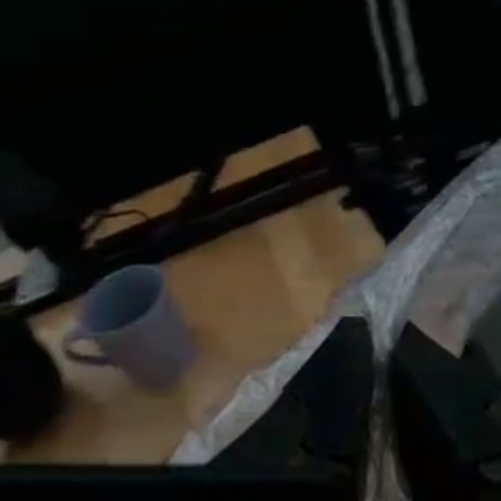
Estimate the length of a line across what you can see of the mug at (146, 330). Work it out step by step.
Physical size ≈ 11.8 cm
Edge pixels: (87, 299), (194, 356)
Size in pixels = sqrt((194 - 87)^2 + (356 - 299)^2) = 121 px
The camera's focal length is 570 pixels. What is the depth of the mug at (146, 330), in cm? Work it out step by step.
Depth = focal length * physical size / size in pixels = 570 * 11.8 / 121 = 55.6 cm
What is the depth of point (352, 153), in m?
0.73
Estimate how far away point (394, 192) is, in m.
0.72
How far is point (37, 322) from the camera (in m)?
0.70
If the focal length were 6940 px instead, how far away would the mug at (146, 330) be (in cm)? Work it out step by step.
Depth = focal length * physical size / size in pixels = 6940 * 11.8 / 121 = 676.8 cm
